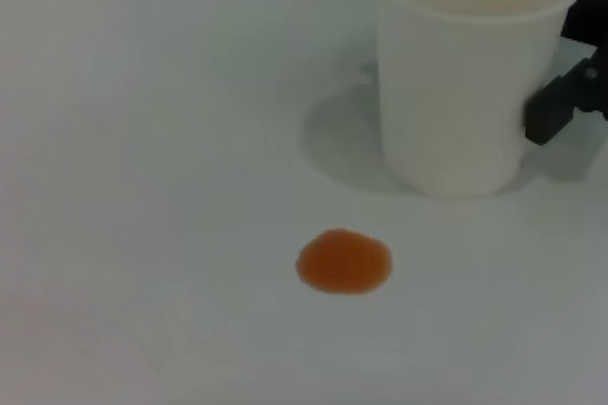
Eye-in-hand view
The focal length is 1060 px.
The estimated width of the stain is 3.2 centimetres.
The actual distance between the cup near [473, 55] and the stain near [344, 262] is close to 8.1 centimetres.
